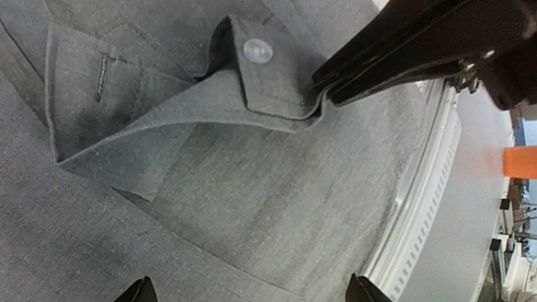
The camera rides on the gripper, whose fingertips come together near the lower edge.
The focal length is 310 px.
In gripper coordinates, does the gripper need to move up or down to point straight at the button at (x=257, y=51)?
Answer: In the gripper frame, the vertical direction toward the button at (x=257, y=51) is up.
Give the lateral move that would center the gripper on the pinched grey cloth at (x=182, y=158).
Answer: It comes to 3.5 centimetres to the left.
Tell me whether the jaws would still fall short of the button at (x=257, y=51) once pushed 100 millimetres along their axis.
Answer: Nope.
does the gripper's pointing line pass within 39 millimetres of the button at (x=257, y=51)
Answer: Nope.
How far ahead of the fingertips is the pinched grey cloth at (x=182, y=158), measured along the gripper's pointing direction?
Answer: The pinched grey cloth at (x=182, y=158) is 7.6 centimetres ahead.
